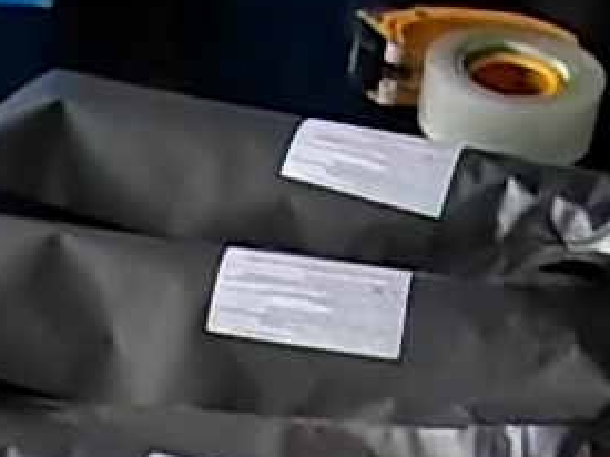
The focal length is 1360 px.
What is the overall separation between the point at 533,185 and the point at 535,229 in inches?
1.08

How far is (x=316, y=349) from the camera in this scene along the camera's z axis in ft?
2.36

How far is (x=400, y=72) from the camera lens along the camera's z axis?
3.373 ft

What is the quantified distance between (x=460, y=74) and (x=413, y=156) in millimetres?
149

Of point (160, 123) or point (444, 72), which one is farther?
point (444, 72)

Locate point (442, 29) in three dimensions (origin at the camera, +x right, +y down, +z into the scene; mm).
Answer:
(103, -149, 1022)

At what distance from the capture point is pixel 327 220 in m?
0.87

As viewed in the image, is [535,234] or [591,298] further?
[535,234]

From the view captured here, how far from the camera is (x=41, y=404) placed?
707mm

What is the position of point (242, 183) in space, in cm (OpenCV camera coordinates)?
(-4.0, -2.9, 87.4)

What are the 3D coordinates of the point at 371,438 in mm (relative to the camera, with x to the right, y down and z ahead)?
(33, 103, 673)

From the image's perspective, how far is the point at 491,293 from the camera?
72.4 cm

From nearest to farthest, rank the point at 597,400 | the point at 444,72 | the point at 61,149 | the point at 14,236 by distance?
1. the point at 597,400
2. the point at 14,236
3. the point at 61,149
4. the point at 444,72

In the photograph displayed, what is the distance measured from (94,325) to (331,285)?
129mm

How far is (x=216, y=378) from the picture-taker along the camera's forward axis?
71.4 centimetres

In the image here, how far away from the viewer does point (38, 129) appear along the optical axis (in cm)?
88.3

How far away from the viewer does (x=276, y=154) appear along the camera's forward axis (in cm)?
87.9

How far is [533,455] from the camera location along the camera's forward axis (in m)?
0.64

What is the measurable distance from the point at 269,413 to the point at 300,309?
0.06 m

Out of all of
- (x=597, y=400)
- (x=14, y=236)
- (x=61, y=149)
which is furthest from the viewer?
(x=61, y=149)

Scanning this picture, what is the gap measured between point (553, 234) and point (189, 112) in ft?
0.84

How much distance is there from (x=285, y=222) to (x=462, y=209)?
116 millimetres

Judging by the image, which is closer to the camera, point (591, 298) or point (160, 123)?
point (591, 298)
